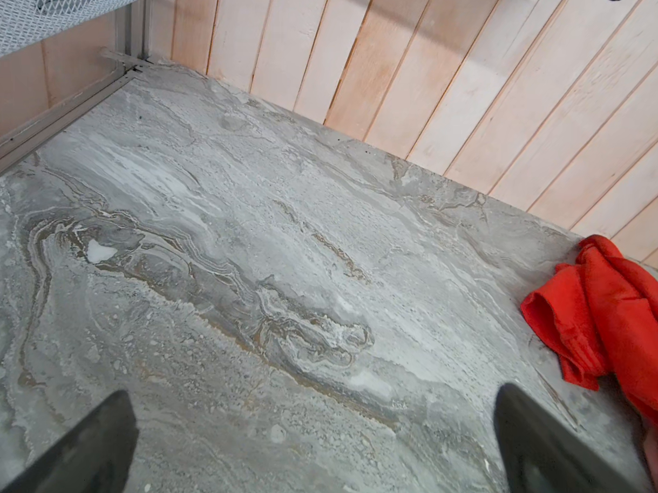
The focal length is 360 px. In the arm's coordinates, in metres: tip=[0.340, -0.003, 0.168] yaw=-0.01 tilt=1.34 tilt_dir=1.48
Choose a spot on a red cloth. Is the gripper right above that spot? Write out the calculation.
Red cloth: pixel (602, 314)
Spot straight below the gripper: below the picture
Error right in the picture ~ 0.340 m
Error up in the picture ~ 0.161 m
Picture right, in the arm's axes = (cos(yaw), sin(yaw)) = (cos(-0.01), sin(-0.01)) = (1.000, -0.010)
Picture up, in the arm's axes = (-sin(yaw), cos(yaw)) = (0.010, 1.000)
Move = error right * picture right + error up * picture up = 0.340 * (1.000, -0.010) + 0.161 * (0.010, 1.000) = (0.342, 0.158) m
Goal = tip + move = (0.340, -0.003) + (0.342, 0.158) = (0.682, 0.155) m
Length of the move = sqrt(0.342**2 + 0.158**2) = 0.377 m
Lined up (within 0.02 m)? 0.377 >= 0.02, so no
